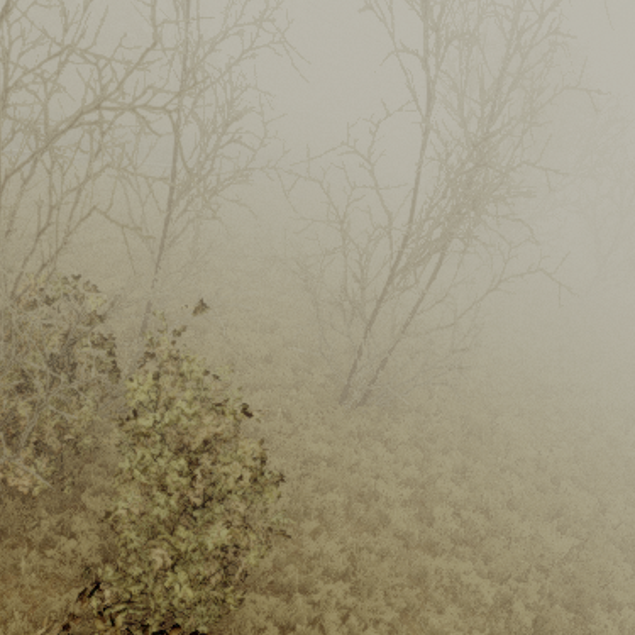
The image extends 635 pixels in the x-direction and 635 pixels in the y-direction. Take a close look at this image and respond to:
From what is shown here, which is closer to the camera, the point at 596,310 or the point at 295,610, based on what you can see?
the point at 295,610

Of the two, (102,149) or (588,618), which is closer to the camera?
(102,149)

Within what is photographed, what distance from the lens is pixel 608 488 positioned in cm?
1303

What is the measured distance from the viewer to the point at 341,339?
1608 centimetres

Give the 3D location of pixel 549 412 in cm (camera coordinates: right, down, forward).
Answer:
(710, 289, 1615)

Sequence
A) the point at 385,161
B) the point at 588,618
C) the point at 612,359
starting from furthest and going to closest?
the point at 385,161
the point at 612,359
the point at 588,618

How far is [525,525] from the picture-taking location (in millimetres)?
10692

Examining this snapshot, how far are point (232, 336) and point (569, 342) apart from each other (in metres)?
16.6

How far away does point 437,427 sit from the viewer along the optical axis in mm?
13658

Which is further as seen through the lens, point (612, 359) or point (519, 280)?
point (519, 280)

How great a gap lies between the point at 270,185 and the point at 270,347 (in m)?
17.6

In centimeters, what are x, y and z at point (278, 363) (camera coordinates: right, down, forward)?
(-97, 117, 1383)

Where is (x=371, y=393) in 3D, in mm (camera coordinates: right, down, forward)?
(1446, 2007, 14146)

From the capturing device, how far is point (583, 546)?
11.5 meters

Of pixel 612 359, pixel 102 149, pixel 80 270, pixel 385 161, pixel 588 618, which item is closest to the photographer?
pixel 102 149

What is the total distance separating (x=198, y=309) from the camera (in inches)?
285

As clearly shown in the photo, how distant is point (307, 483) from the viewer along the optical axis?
9.65 metres

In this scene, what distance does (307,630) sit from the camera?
7.56 m

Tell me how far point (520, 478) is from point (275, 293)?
9108mm

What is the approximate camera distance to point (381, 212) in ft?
113

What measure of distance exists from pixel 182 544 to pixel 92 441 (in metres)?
3.82

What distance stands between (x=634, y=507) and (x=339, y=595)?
9409 mm

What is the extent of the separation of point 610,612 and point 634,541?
195 centimetres
